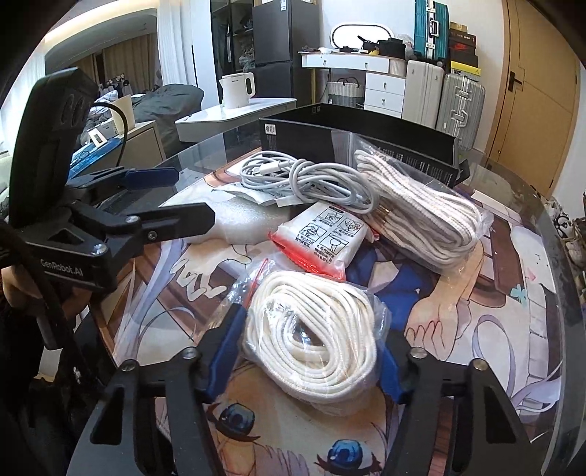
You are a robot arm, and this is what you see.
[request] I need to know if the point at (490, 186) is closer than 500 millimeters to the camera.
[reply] Yes.
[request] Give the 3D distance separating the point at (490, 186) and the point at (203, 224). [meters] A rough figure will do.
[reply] Roughly 0.43 meters.
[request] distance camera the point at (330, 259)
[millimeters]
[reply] Roughly 136 millimeters.
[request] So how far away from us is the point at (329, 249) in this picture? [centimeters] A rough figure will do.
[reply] Roughly 14 centimeters.
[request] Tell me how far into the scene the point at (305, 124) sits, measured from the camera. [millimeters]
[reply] Roughly 162 millimeters.
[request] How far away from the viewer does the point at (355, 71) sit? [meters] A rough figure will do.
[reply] Roughly 1.59 meters.
